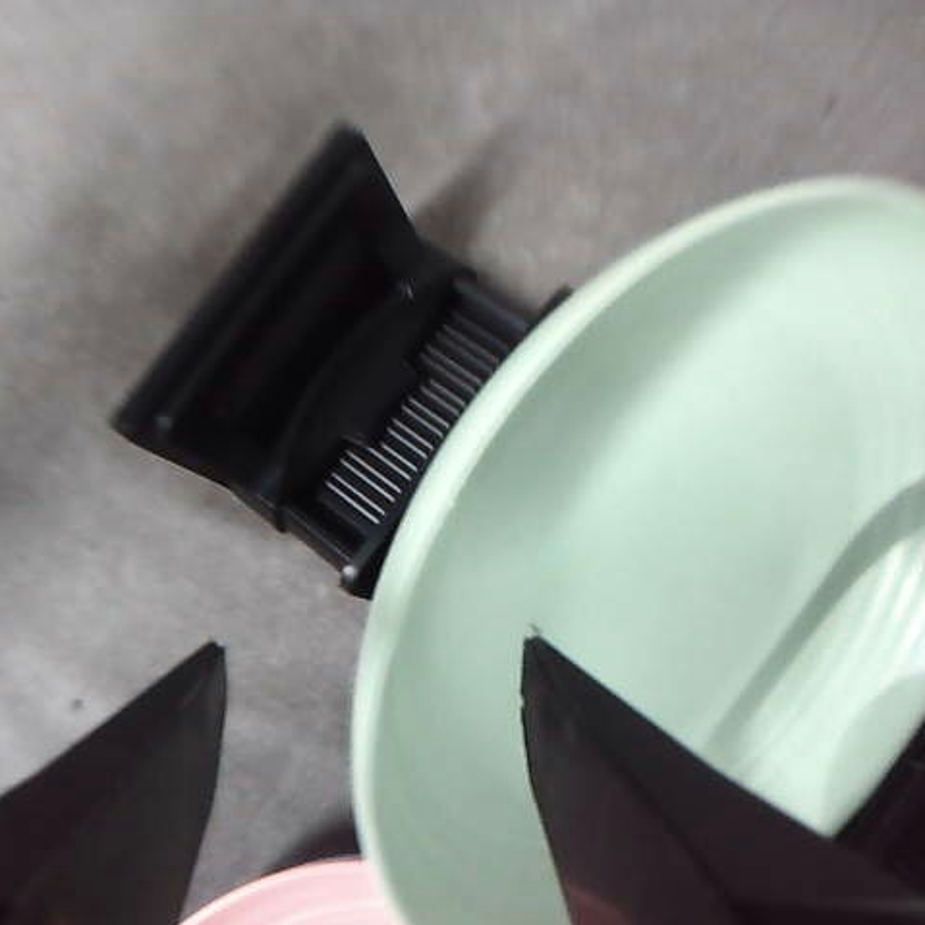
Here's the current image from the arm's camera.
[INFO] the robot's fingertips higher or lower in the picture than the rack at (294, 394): lower
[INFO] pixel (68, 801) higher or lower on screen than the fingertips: lower
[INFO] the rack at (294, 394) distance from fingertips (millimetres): 179
